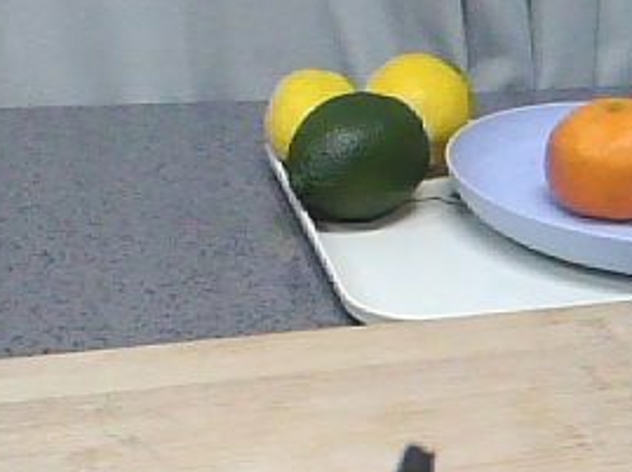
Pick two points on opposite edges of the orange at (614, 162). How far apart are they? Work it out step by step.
Actual size ≈ 6.5 cm
Edges: (614, 97), (614, 219)
Size in pixels = 219 − 97 = 122 px
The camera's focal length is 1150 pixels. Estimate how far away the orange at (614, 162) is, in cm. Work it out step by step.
Depth = focal length × actual size / size in pixels = 1150 × 6.5 / 122 = 61.3 cm
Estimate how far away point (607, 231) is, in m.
0.63
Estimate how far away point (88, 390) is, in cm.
44.1
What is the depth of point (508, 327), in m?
0.50
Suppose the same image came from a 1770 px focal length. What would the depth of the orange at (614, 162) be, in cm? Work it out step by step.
Depth = focal length × actual size / size in pixels = 1770 × 6.5 / 122 = 94.3 cm
